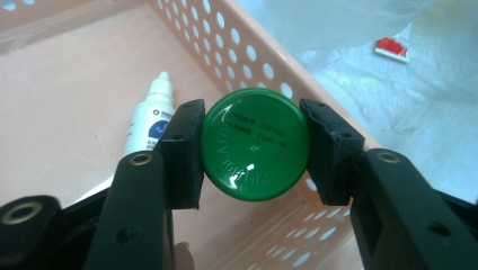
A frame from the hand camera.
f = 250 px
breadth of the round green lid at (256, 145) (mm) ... 36
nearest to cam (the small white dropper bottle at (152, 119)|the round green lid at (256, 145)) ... round green lid
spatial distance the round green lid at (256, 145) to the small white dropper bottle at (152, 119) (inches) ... 4
